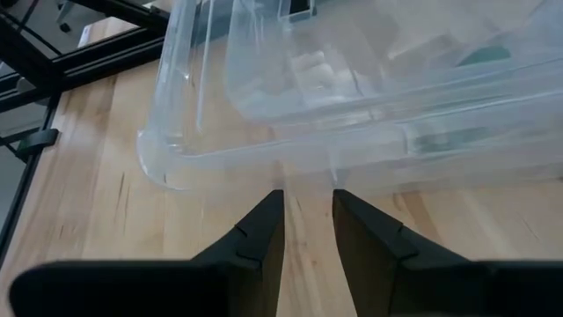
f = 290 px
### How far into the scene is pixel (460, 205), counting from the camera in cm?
Seen from the camera, pixel (460, 205) lies at a depth of 22.7 cm.

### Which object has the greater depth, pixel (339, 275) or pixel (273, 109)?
Given pixel (339, 275) and pixel (273, 109), the farther one from the lens is pixel (273, 109).

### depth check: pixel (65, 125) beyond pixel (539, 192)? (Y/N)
Y

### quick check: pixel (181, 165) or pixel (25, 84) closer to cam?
Of pixel (181, 165) and pixel (25, 84), the camera is closer to pixel (181, 165).

